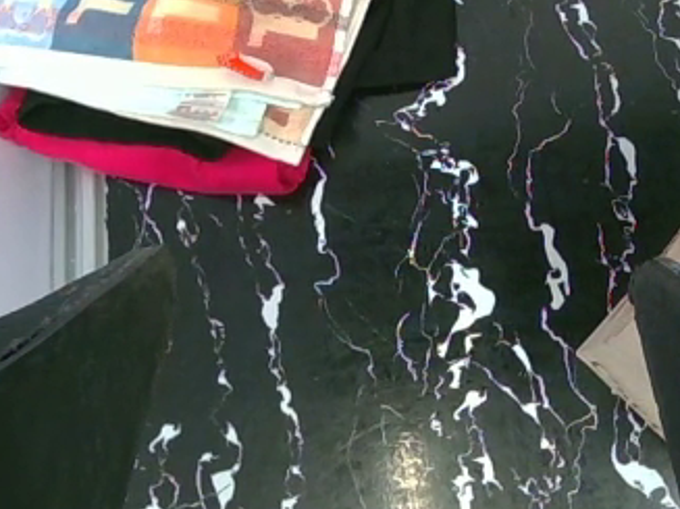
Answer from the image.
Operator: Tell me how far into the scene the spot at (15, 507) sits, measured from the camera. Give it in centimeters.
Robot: 10.0 centimeters.
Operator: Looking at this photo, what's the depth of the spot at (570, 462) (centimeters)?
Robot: 46.8 centimeters.
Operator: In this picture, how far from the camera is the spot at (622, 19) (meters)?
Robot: 0.502 meters.
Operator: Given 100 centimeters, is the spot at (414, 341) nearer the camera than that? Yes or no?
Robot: Yes.
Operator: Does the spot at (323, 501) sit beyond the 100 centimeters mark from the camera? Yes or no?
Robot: No.
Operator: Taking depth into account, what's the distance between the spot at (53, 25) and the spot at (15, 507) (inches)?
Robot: 18.9 inches.
